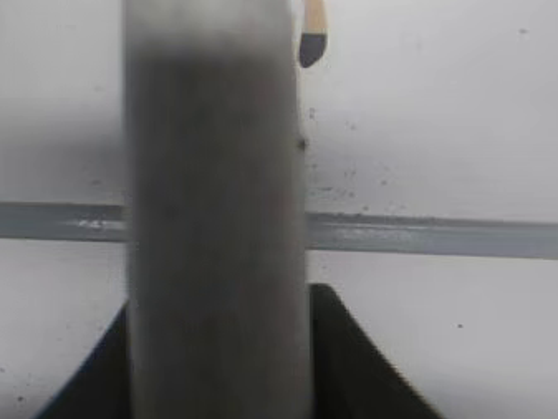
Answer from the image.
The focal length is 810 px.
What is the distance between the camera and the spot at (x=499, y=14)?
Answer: 16.3 centimetres, roughly.
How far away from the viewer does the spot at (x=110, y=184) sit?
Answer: Around 17.1 centimetres.
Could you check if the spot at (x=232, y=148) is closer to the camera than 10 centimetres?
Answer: Yes
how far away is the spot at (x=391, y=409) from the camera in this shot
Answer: About 8.6 centimetres from the camera.
